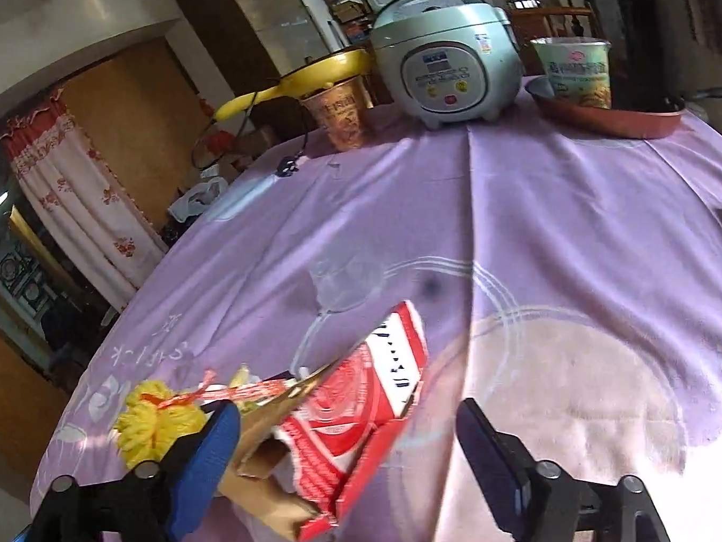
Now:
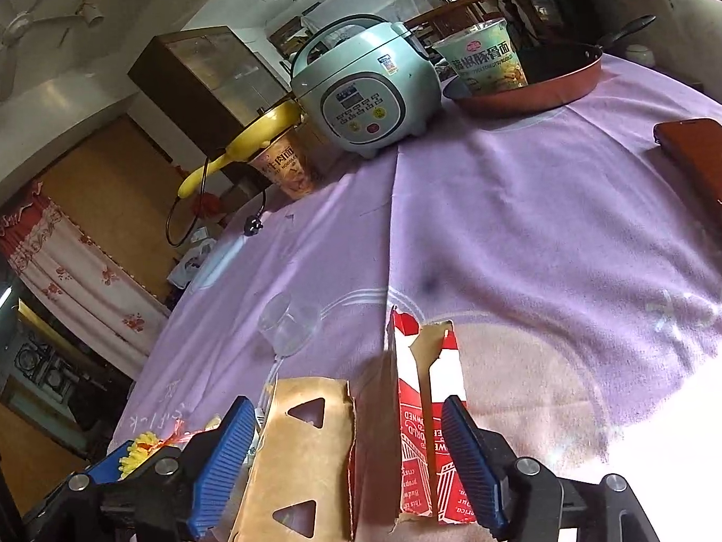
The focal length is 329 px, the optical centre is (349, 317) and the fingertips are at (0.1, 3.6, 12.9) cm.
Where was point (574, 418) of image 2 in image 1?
[662, 434]
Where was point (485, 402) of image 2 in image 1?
[585, 405]
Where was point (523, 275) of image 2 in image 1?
[618, 287]
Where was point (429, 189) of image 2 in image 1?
[511, 175]
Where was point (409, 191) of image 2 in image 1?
[487, 171]
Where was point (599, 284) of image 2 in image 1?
[683, 316]
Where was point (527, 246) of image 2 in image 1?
[619, 260]
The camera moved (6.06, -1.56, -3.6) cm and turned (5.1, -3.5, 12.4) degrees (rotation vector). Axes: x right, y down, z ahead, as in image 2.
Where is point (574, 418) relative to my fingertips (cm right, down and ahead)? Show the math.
Same point in image 1: (662, 434)
Lens distortion: too large to triangulate
Depth by eye ≈ 11.5 cm
Right of the camera ≈ 9.9 cm
Down from the camera ≈ 4.4 cm
Offset = (right, down, depth) - fingertips = (9.9, 4.4, 11.5) - (0.1, 3.6, 12.9) = (9.8, 0.8, -1.4) cm
Would closing now pinch that exact spot? no
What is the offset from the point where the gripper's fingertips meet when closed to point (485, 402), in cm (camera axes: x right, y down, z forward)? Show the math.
Same point in image 1: (585, 405)
Lens distortion: too large to triangulate
Depth by eye ≈ 14.9 cm
Right of the camera ≈ 6.7 cm
Down from the camera ≈ 4.2 cm
Offset = (right, down, depth) - fingertips = (6.7, 4.2, 14.9) - (0.1, 3.6, 12.9) = (6.6, 0.6, 2.0) cm
Would closing now pinch that exact spot? no
